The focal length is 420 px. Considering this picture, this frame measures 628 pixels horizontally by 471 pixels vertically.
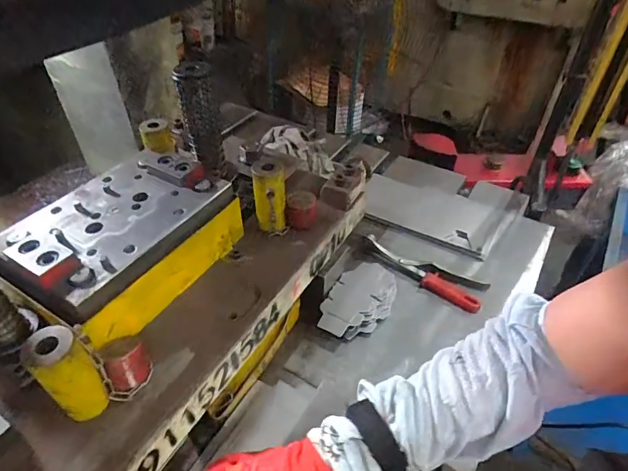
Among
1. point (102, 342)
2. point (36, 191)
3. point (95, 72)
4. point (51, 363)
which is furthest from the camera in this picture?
point (36, 191)

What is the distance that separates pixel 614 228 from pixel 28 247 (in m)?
1.509

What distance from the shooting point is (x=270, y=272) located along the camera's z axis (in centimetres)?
54.4

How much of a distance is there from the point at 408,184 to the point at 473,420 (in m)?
0.609

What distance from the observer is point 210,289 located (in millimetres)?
511

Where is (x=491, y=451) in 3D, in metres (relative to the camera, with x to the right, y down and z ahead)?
(0.147, 0.178, 0.349)

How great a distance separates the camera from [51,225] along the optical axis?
18.14 inches

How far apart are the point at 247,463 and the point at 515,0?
2440 millimetres

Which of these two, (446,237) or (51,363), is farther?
(446,237)

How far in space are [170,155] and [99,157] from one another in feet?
2.307

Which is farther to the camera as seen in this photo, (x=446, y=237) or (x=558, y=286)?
(x=558, y=286)

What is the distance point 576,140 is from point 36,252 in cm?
96.7

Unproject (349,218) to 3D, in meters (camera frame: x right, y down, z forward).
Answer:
(0.053, -0.026, 0.630)

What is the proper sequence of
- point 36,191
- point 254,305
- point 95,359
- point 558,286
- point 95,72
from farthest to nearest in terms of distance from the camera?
point 558,286 → point 36,191 → point 95,72 → point 254,305 → point 95,359

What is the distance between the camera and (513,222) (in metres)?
0.806

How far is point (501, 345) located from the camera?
345 mm

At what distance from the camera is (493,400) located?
33.6 cm

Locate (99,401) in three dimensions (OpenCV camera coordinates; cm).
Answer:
(-19.7, 15.3, 38.9)

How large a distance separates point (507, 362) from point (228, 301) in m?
0.302

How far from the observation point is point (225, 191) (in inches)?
20.33

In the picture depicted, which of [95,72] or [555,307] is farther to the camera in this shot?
[95,72]

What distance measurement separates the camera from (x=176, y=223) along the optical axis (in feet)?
1.507

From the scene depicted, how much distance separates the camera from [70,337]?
1.141ft
